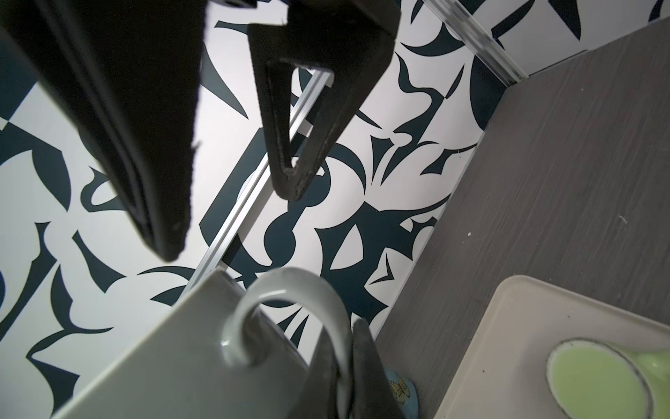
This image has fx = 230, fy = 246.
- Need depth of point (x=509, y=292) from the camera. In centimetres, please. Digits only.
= 34
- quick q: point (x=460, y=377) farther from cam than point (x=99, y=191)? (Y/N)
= N.
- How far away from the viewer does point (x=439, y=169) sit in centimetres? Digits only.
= 62
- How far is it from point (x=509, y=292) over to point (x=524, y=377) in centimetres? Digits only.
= 10
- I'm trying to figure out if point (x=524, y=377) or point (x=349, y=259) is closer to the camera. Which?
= point (x=524, y=377)
